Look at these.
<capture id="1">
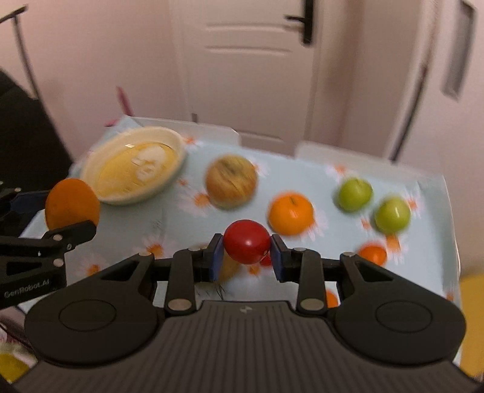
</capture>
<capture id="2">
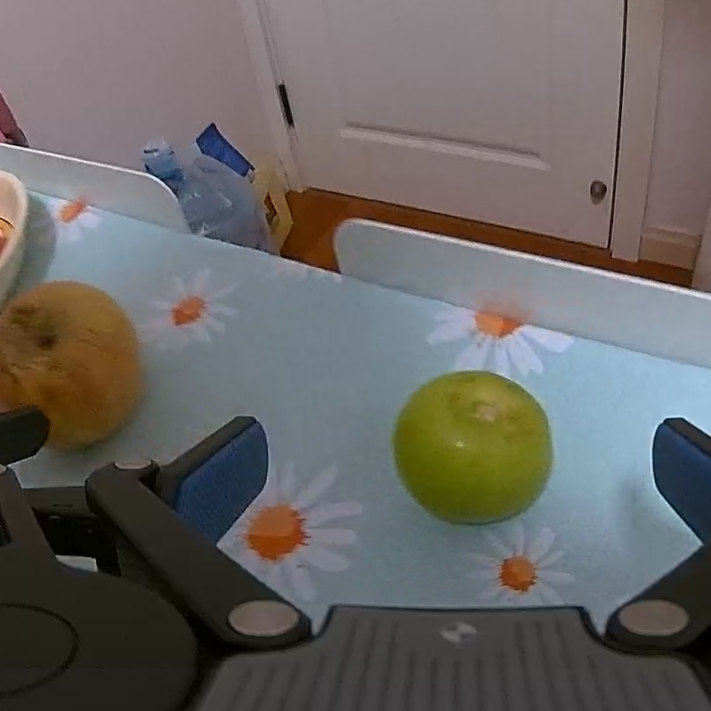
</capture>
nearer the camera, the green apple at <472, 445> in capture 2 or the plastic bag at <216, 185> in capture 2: the green apple
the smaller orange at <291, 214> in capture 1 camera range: 26.1 centimeters
